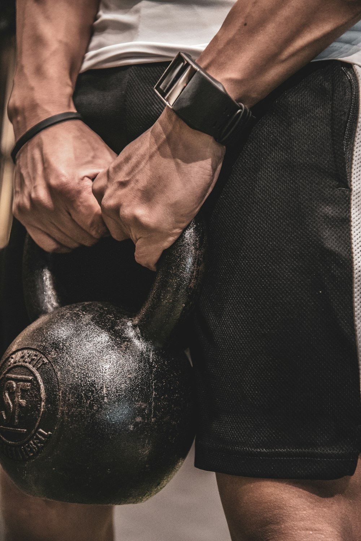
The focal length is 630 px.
Operator: Depth check: which is nearer the camera, the metal watch buckle at pixel [175, 78] or the black wristband at pixel [43, 127]?
Robot: The metal watch buckle
Operator: Tell me how far into the scene the kettlebell handle at pixel [160, 294] sits, measured from the camera. Use cm.
Robot: 54 cm
Operator: Could you tell me how far apart the point at [192, 302] and the kettlebell handle at pixel [160, 294] really are (cm)?
Robot: 3 cm
Operator: What's the spatial distance between the black wristband at pixel [43, 127] and the metal watch buckle at pixel [175, 78] (cm)?
Robot: 18 cm
Operator: Can you tell how far the black watch strap at pixel [201, 100] is from the camera (cm)?
Robot: 50 cm
Operator: Give me the range from the camera to the point at [177, 394]. Use cm.
Robot: 55 cm
Operator: Give me the range from the camera to the point at [192, 302]. Use cm.
Robot: 55 cm
Operator: Tell me how far into the scene the point at [274, 254] sits, measured from the camera. Use cm.
Robot: 51 cm
